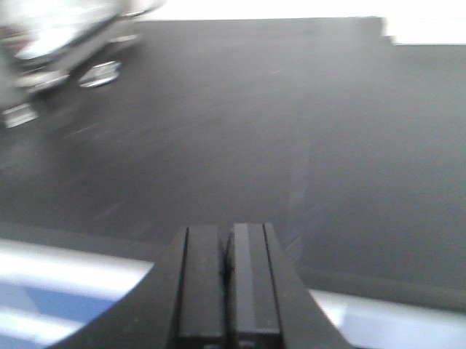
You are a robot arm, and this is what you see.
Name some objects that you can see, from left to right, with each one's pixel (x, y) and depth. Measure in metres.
- shiny silver metal object: [22, 113]; 0.528 m
- shiny silver metal object: [105, 73]; 0.642 m

